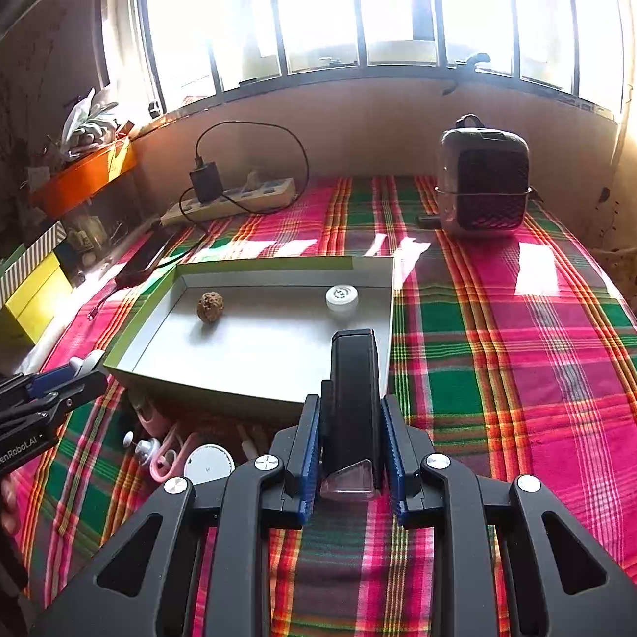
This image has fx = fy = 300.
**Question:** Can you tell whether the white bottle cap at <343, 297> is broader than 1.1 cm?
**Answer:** yes

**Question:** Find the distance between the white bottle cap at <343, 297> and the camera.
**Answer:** 24.9 cm

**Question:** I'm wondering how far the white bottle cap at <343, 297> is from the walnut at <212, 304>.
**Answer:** 12.2 cm

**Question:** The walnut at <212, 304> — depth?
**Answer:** 25.9 cm

